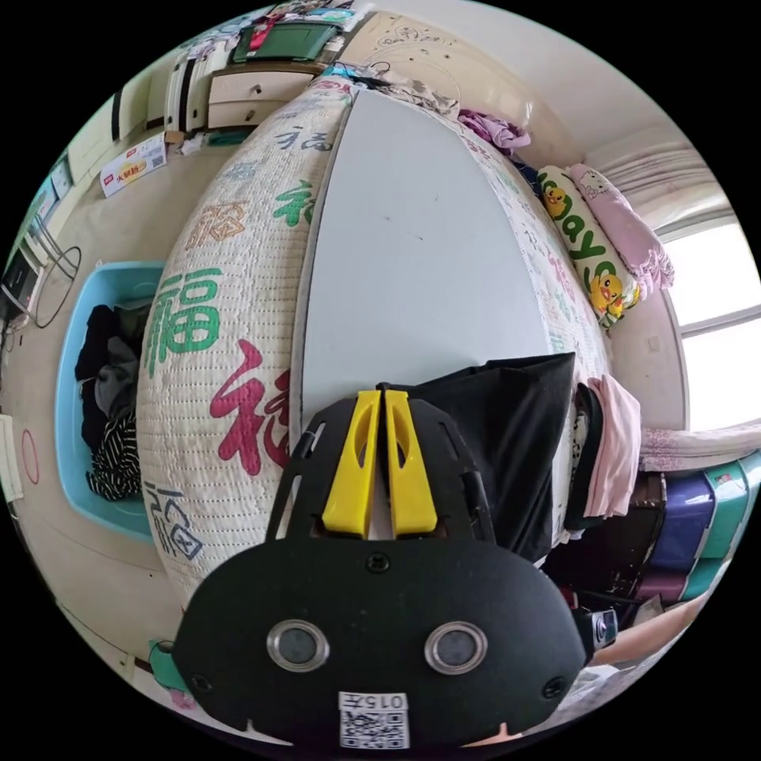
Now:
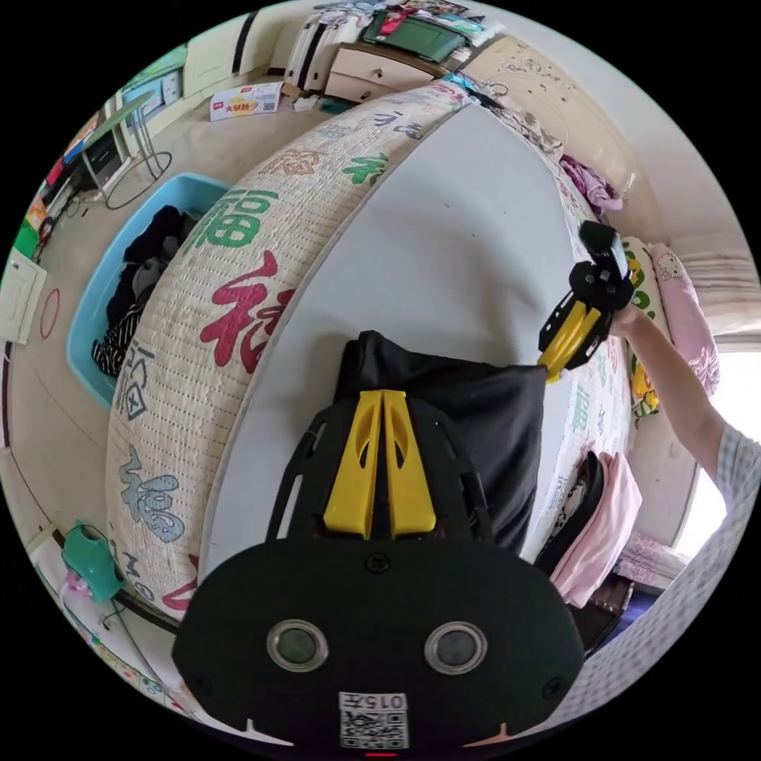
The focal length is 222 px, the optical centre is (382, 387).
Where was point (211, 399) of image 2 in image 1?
[262, 508]
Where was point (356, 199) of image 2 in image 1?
[301, 244]
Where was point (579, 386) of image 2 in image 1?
[551, 332]
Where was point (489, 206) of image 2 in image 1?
[422, 198]
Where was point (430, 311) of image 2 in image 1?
[418, 337]
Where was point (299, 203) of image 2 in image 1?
[245, 270]
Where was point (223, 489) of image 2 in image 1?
hidden
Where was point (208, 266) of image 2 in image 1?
[188, 381]
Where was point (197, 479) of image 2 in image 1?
hidden
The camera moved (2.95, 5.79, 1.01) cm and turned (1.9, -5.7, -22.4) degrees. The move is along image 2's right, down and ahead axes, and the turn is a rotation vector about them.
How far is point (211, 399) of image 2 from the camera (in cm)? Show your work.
In image 1: (262, 508)
Lens distortion: too large to triangulate
Depth ≈ 16.8 cm
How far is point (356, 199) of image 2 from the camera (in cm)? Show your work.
In image 1: (301, 244)
Lens distortion: too large to triangulate
Depth ≈ 22.6 cm
